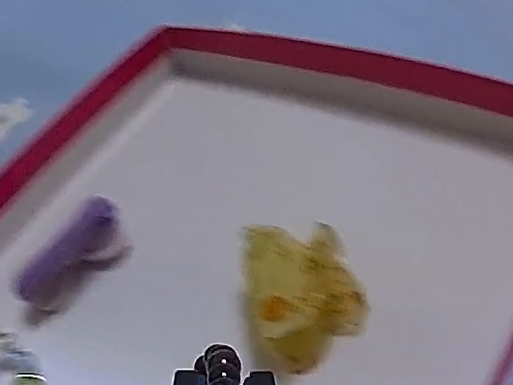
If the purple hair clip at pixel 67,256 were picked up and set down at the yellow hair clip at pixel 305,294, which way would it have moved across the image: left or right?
Right

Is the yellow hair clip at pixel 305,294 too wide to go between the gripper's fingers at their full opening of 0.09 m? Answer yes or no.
No

